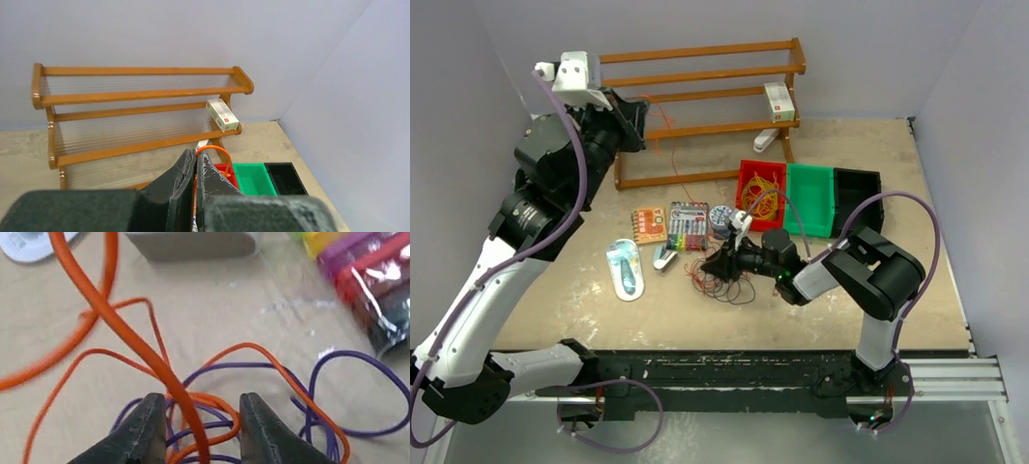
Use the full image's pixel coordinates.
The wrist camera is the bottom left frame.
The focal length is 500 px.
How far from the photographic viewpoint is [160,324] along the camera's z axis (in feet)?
0.737

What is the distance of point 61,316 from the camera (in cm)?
25.1

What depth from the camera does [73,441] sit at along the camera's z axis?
21.9 centimetres

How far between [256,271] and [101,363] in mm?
82

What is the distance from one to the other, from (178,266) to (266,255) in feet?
0.141

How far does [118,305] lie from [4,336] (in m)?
0.071

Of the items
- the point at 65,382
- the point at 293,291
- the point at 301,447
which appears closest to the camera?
the point at 301,447

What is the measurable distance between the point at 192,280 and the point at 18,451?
112 millimetres

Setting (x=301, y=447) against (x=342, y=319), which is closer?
(x=301, y=447)

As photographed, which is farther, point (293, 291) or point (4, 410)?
point (4, 410)

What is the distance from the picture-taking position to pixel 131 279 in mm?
242

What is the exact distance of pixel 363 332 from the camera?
0.183 meters

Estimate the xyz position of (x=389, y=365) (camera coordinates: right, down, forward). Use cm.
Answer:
(6.6, 0.6, 17.7)

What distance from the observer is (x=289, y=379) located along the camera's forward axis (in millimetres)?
187

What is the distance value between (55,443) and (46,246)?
0.365ft

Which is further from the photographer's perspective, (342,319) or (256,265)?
(256,265)

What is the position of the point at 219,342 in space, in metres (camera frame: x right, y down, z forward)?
(0.006, -0.002, 0.209)

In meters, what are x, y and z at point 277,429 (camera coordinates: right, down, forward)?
(0.016, 0.018, 0.110)

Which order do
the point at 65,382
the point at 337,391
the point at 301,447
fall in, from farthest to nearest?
the point at 65,382 → the point at 337,391 → the point at 301,447

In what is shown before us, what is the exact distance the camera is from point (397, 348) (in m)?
0.173

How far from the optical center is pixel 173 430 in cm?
20.0

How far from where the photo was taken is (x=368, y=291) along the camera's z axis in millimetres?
177

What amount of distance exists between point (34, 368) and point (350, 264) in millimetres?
155
